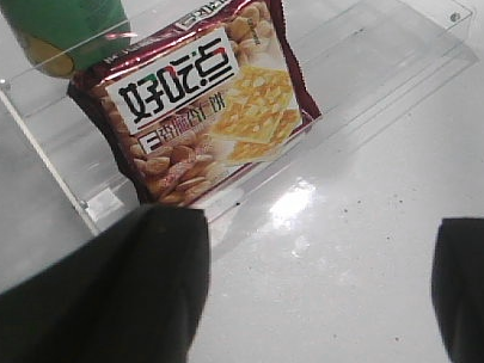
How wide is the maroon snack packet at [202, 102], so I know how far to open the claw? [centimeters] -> 13.7 cm.
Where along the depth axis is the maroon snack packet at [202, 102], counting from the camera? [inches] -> 14.7 in.
